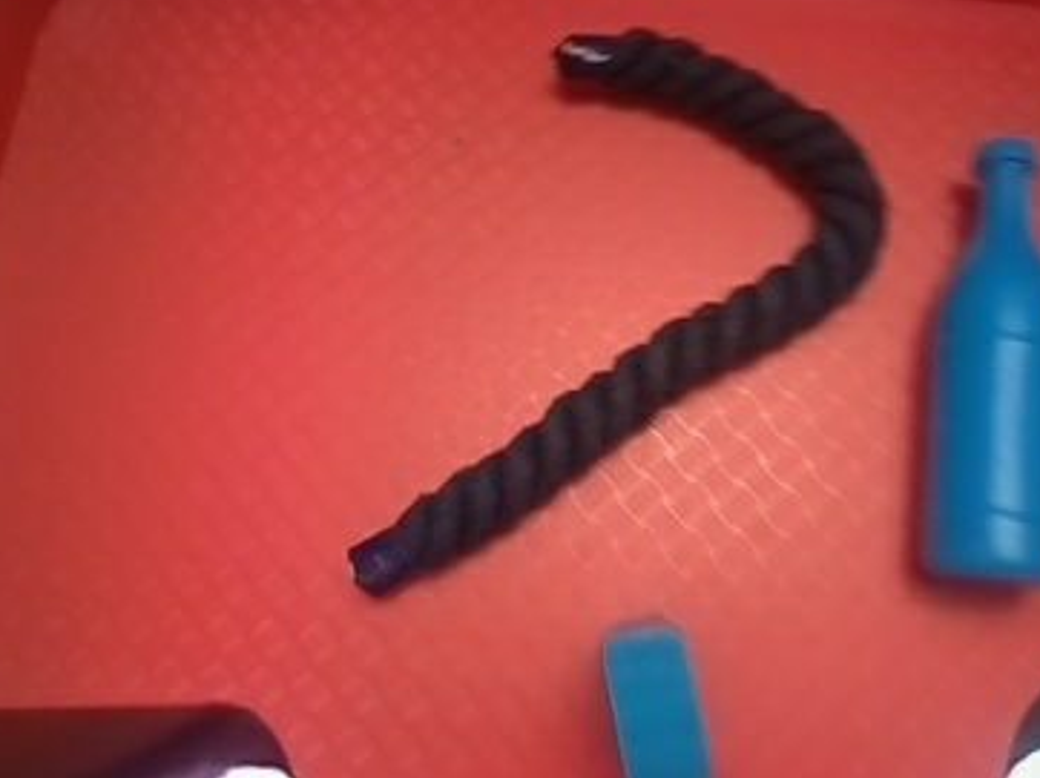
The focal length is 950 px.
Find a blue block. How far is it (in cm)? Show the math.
Location: (662, 716)
Edges: (616, 723), (700, 705)
Apparent span = √((700 − 616)² + (723 − 705)²) = 86 px
True span ≈ 1.6 cm
Depth = focal length × true span / apparent span = 950 × 1.6 / 86 = 17.7 cm
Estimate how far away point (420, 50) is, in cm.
26.4
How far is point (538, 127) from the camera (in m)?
0.258
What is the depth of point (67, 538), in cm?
23.6
